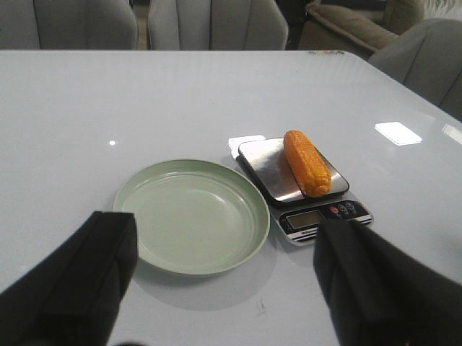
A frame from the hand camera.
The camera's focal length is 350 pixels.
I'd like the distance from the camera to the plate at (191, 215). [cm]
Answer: 46.8
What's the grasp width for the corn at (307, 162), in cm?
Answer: 4.7
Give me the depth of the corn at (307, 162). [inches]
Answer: 19.3
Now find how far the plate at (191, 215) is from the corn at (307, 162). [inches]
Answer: 6.8
